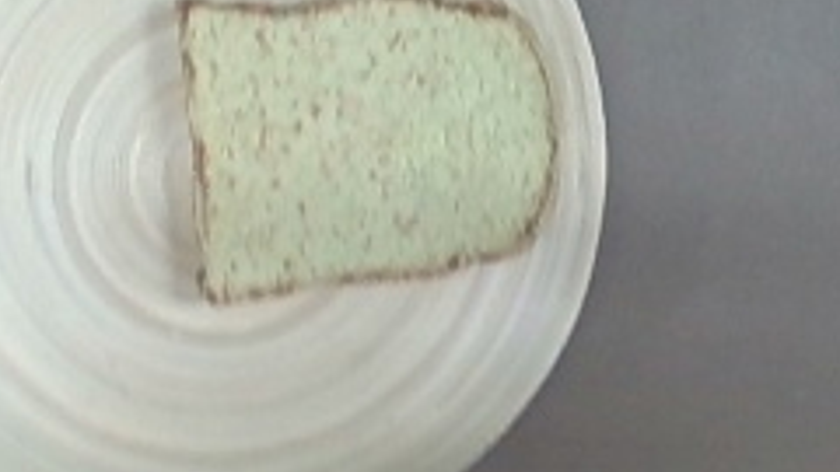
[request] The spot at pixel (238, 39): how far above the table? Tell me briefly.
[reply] The spot at pixel (238, 39) is 2.9 centimeters above the table.
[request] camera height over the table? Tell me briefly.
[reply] The lens's height over the table is 55.8 centimeters.
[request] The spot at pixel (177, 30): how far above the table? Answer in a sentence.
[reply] Measured up from the table, the spot at pixel (177, 30) is at 1.7 centimeters.
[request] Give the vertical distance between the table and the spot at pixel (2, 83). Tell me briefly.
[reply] The spot at pixel (2, 83) is 1.6 centimeters above the table.
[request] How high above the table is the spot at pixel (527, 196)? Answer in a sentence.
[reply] Measured up from the table, the spot at pixel (527, 196) is at 4.6 centimeters.
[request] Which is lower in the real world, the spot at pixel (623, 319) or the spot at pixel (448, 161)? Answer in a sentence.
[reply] Of the spot at pixel (623, 319) and the spot at pixel (448, 161), the spot at pixel (623, 319) is lower.
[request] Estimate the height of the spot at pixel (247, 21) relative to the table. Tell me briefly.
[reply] The spot at pixel (247, 21) is 3.0 centimeters above the table.
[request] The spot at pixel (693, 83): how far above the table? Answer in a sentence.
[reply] Relative to the table, the height of the spot at pixel (693, 83) is 0.0 centimeters.
